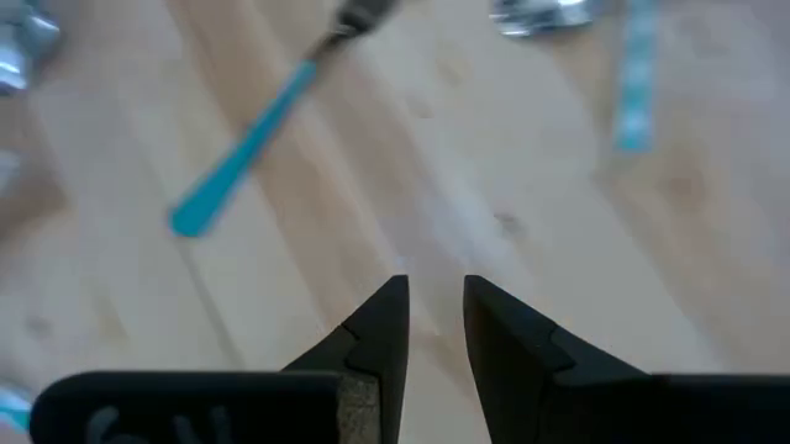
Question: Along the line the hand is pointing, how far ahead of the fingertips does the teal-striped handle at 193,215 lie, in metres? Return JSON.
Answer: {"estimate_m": 0.095}

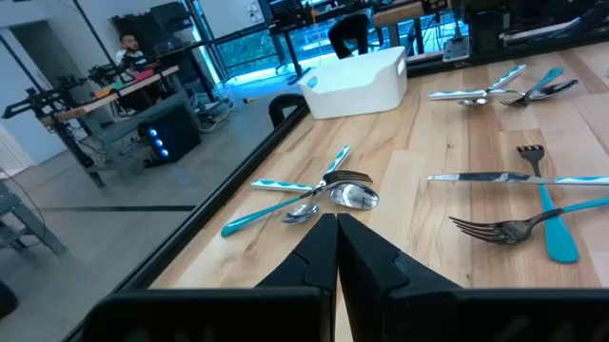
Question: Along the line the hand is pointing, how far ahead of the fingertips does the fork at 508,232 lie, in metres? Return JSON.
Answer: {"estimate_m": 0.127}

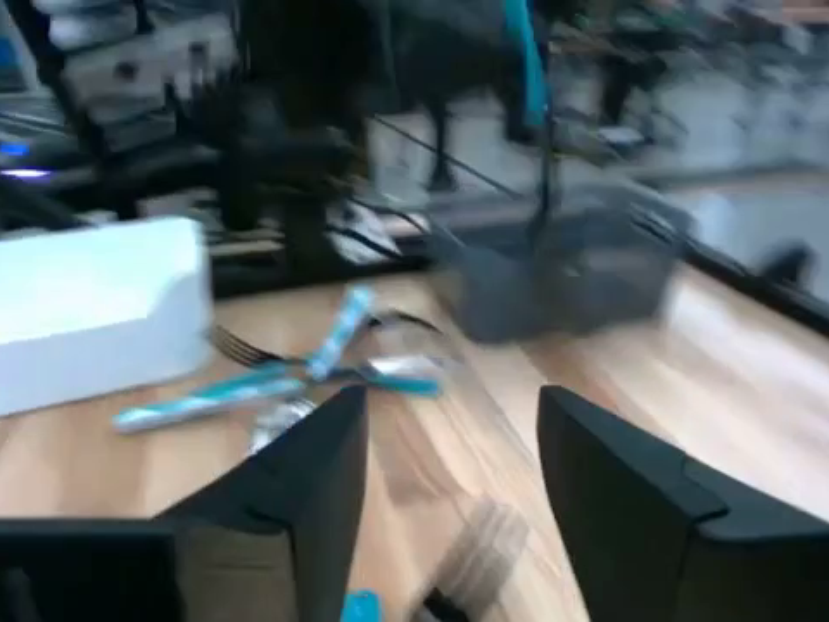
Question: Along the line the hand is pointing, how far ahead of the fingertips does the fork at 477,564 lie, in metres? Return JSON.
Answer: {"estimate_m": 0.109}

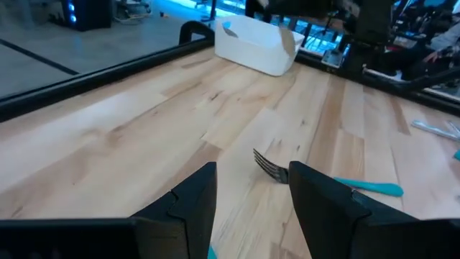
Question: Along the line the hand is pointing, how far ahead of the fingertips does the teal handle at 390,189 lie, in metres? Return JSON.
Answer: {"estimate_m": 0.156}

